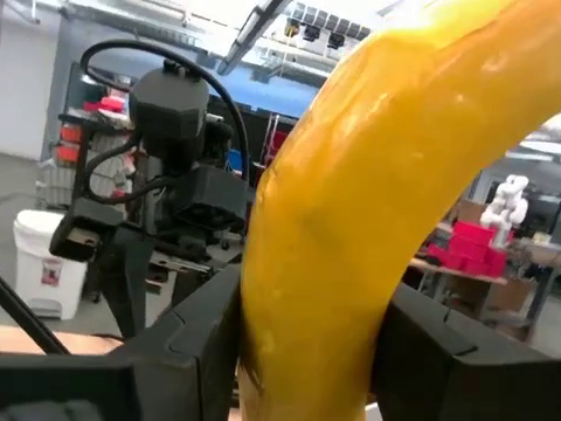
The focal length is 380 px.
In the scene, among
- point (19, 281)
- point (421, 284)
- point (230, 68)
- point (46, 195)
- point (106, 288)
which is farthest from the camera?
point (230, 68)

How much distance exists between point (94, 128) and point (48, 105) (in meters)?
2.938

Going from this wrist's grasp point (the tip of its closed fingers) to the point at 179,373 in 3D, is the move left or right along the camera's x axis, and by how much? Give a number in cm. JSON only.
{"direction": "left", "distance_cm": 1.7}

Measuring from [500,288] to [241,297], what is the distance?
3.712 m

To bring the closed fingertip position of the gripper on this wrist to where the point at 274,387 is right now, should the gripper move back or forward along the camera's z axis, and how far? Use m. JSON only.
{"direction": "back", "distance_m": 0.029}

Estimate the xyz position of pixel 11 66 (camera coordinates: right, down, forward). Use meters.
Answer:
(-3.289, -1.763, 4.389)

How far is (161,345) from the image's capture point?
60mm

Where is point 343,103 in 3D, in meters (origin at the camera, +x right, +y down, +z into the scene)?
(0.011, -0.020, 0.070)

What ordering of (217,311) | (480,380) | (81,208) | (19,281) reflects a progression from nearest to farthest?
1. (480,380)
2. (217,311)
3. (81,208)
4. (19,281)

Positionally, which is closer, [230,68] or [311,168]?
[311,168]

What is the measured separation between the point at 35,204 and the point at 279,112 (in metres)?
3.209

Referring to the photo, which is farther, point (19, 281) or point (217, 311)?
point (19, 281)

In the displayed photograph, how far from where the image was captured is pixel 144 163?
0.331m

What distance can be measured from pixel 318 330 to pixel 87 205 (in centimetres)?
22.7

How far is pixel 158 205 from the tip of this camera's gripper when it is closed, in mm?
216

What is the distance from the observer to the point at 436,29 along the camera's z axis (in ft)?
0.218

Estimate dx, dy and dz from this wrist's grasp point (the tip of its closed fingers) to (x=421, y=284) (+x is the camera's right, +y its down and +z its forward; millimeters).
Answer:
(1161, 599, 3099)

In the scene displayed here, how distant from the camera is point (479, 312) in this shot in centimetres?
326.9

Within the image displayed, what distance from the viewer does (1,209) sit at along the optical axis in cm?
342.6

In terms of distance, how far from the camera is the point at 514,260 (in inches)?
128.53

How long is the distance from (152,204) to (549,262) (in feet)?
12.457

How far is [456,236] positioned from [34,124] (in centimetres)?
487.4

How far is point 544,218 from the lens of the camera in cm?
466.3

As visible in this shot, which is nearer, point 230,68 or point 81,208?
point 81,208

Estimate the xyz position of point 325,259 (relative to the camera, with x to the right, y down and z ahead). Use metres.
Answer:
(0.008, 0.009, 0.072)

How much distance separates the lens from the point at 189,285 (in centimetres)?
32.4

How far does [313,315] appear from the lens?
0.075 metres
